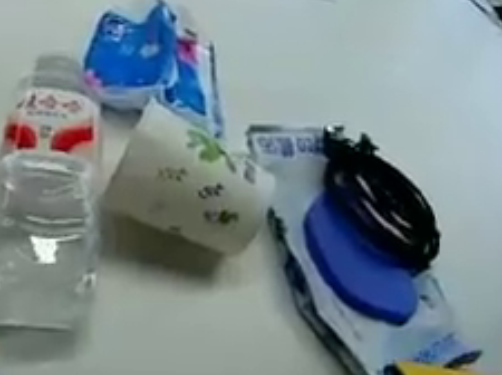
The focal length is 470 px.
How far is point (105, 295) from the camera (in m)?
0.23
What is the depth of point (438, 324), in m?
0.27
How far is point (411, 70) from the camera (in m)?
0.59
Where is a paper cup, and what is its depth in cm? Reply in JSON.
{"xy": [179, 181], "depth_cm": 22.6}
